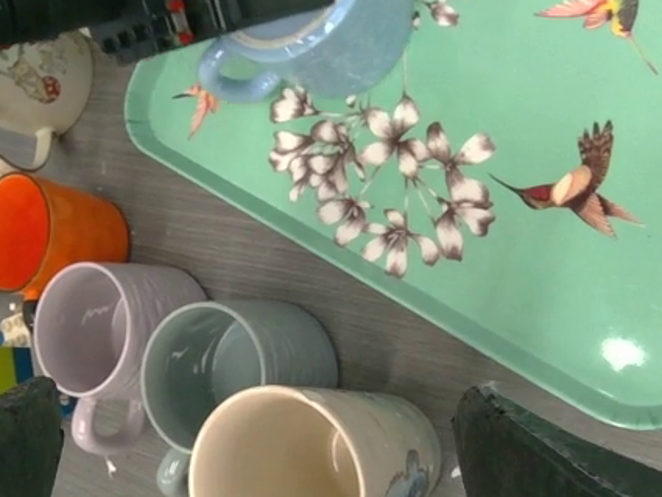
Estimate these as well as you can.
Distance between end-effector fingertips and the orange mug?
Around 359 mm.
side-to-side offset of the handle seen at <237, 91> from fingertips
17 mm left.
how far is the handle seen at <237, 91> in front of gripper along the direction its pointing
Around 333 mm.
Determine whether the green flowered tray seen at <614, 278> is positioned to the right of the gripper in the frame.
Yep.
